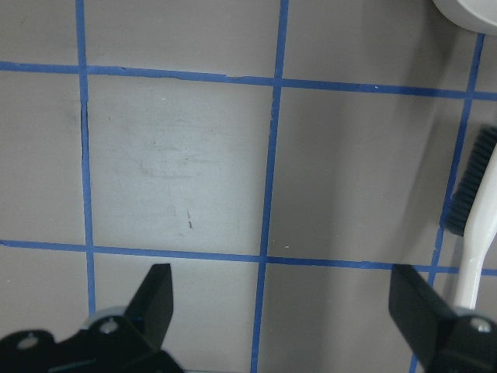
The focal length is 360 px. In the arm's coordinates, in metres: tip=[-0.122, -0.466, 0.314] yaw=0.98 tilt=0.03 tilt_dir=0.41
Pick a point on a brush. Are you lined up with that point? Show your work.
Brush: at (471, 215)
Going straight down, the gripper lands at: (263, 161)
Error right in the picture ≈ 0.245 m
Error up in the picture ≈ -0.061 m
Picture right, in the arm's axes = (cos(yaw), sin(yaw)) = (cos(0.98), sin(0.98)) = (0.557, 0.830)
Picture up, in the arm's axes = (-sin(yaw), cos(yaw)) = (-0.830, 0.557)
Move = error right × picture right + error up × picture up = 0.245 × (0.557, 0.830) + (-0.061) × (-0.830, 0.557) = (0.187, 0.169) m
Goal = tip + move = (-0.122, -0.466) + (0.187, 0.169) = (0.065, -0.297) m
Length of the move = √(0.187² + 0.169²) = 0.252 m
Lined up (within 0.02 m)? 0.252 ≥ 0.02, so no
